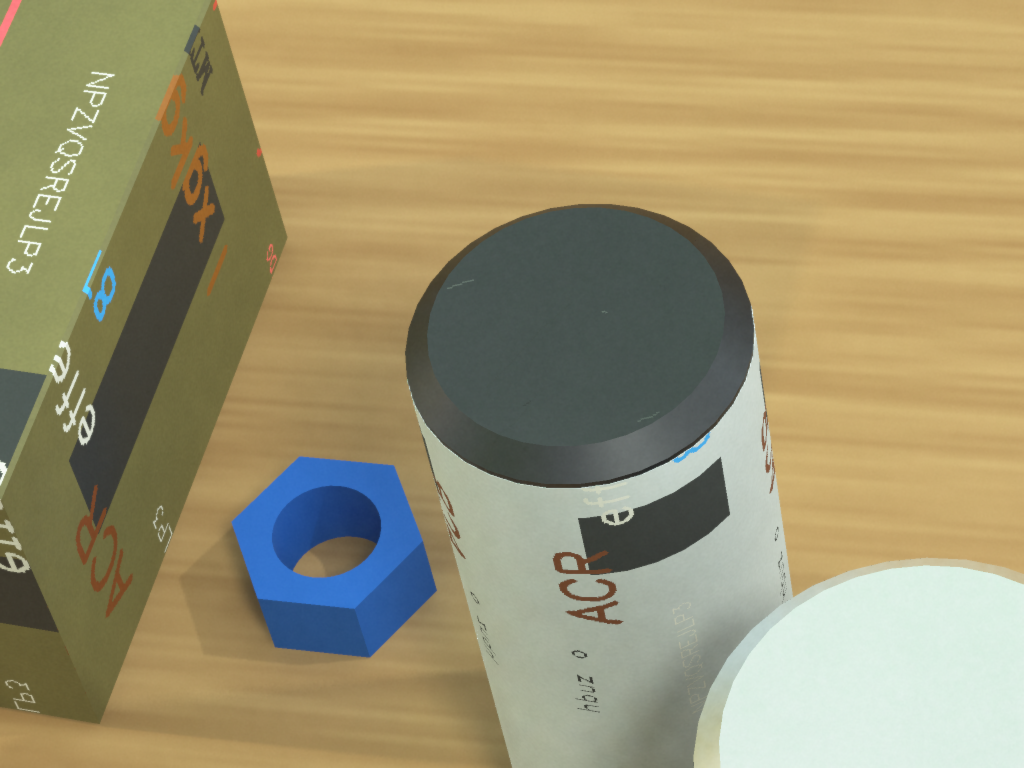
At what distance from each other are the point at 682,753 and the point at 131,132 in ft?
0.518

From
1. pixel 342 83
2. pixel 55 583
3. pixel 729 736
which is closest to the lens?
pixel 729 736

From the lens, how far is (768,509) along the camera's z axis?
0.572m

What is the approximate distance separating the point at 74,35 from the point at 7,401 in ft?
0.276

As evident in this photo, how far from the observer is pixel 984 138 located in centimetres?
73.1

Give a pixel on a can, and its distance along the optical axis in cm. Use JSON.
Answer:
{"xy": [600, 475], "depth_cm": 53.4}

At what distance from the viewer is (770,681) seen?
1.705ft

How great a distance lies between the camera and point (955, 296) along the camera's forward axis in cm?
70.9

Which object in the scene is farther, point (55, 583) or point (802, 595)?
point (55, 583)

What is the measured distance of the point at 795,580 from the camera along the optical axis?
675 millimetres

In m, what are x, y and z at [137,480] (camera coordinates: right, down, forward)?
(-0.069, 0.018, 0.678)

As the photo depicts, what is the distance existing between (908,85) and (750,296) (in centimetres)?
6.1

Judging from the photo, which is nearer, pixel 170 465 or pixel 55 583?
pixel 55 583

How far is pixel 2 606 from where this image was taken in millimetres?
649

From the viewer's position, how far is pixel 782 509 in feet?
2.247

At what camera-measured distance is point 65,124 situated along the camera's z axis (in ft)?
2.186

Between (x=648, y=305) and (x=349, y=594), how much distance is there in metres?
0.138

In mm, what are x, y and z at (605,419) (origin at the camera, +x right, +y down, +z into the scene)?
(14, 5, 536)
